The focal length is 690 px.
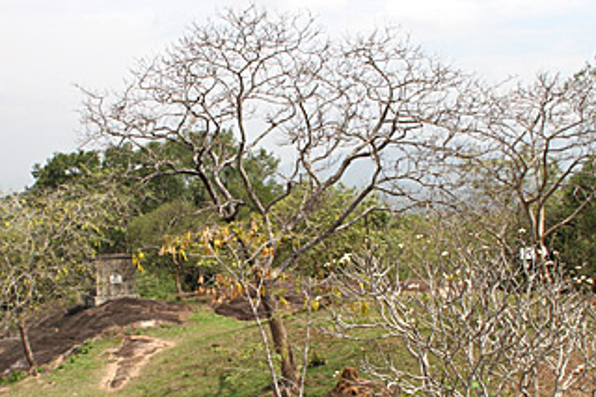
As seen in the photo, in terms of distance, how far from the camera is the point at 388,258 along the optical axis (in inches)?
725

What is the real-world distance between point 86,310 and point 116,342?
6.40 metres

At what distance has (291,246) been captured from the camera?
1818 cm

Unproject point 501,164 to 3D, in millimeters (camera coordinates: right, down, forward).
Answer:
(5595, -875, 19812)

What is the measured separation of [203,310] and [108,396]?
10.8 meters

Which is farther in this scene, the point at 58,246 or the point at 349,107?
the point at 58,246

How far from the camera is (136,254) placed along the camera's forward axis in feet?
38.7

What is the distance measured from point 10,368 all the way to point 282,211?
392 inches

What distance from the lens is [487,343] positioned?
21.6 ft

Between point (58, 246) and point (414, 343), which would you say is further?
point (58, 246)

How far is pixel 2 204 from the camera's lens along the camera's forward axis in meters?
19.5

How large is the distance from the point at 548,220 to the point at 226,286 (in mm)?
17058

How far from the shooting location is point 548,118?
20172 millimetres

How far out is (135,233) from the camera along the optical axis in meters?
32.7

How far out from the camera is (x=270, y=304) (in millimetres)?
13328

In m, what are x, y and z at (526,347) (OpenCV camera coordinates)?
(2.11, 1.40, 6.51)

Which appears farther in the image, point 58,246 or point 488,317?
point 58,246

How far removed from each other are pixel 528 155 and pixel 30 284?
47.4 ft

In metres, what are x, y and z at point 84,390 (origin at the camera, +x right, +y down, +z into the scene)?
(-5.36, 4.81, 16.66)

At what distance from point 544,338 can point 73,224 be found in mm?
16301

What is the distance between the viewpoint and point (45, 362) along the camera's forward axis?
20725 millimetres

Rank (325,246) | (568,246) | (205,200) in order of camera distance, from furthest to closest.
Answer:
(205,200)
(568,246)
(325,246)

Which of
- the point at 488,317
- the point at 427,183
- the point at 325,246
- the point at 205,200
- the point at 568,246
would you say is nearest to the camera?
the point at 488,317
